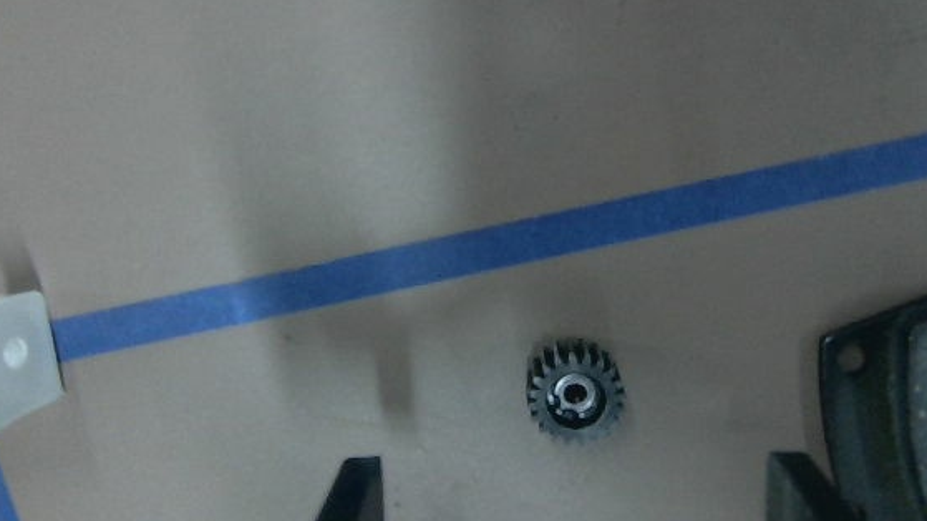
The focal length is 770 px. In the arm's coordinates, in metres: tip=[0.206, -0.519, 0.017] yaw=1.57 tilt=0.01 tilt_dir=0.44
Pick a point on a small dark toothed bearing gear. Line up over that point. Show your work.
Small dark toothed bearing gear: at (576, 394)
Going straight down, the gripper lands at: (565, 441)
Gap right in the picture: about 0.002 m
Gap up in the picture: about 0.013 m
Picture right, in the arm's axes = (cos(yaw), sin(yaw)) = (cos(1.57), sin(1.57)) = (0.001, 1.000)
Picture up, in the arm's axes = (-sin(yaw), cos(yaw)) = (-1.000, 0.001)
Move = gap right * picture right + gap up * picture up = 0.002 * (0.001, 1.000) + 0.013 * (-1.000, 0.001) = (-0.013, 0.002) m
Target = tip + move = (0.206, -0.519) + (-0.013, 0.002) = (0.193, -0.517) m
Distance to move = sqrt((-0.013)^2 + 0.002^2) = 0.013 m
Lined up to begin with (within 0.02 m)? 0.013 < 0.02, so yes
